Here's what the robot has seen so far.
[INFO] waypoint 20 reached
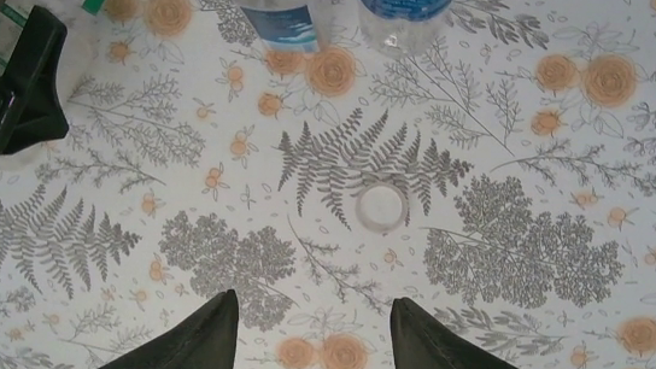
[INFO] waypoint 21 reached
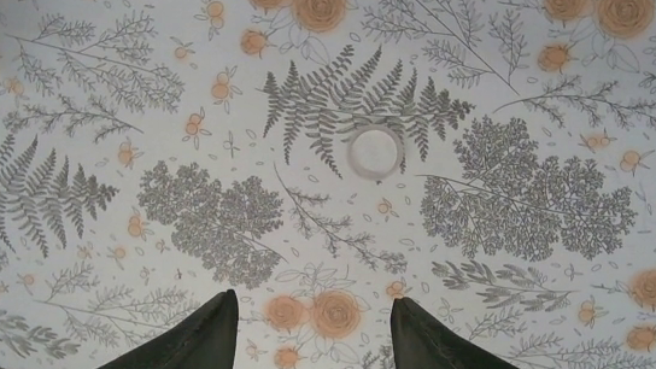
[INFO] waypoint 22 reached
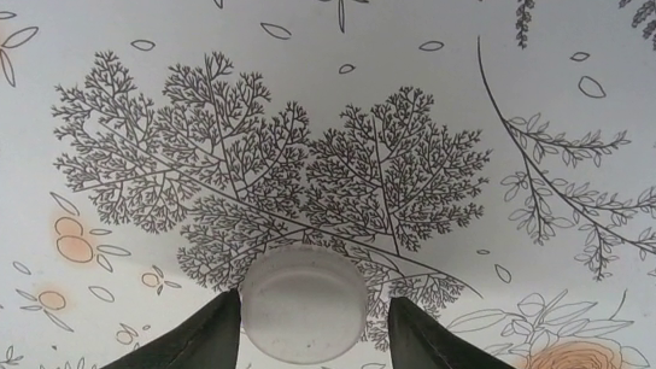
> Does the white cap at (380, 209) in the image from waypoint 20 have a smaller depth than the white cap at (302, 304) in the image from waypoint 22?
No.
